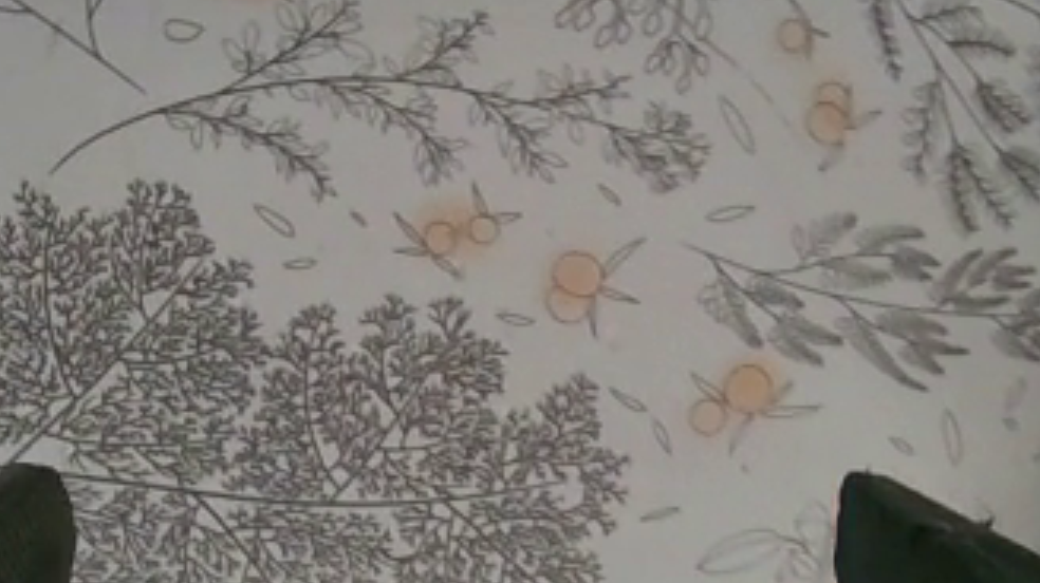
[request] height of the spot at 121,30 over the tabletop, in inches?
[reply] 0.0in
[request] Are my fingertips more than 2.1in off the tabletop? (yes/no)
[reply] yes
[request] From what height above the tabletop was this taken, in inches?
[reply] 9.4in
